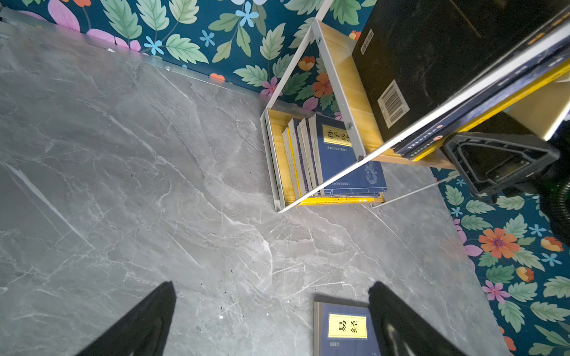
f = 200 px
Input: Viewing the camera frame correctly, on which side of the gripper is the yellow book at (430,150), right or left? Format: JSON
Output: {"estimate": "right"}
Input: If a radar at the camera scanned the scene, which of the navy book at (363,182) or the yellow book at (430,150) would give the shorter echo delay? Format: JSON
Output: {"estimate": "the yellow book"}
